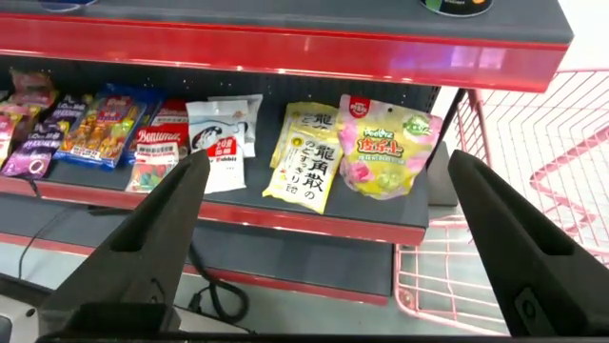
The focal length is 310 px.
[request] What's the camera depth reading for the yellow bag at (307, 166)? I need it in centimetres. Answer in JSON.
[reply] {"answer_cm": 68.0}
[request] Tell me the width of the yellow bag at (307, 166) in the real world. I need it in centimetres. Answer in JSON.
[reply] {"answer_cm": 12.2}
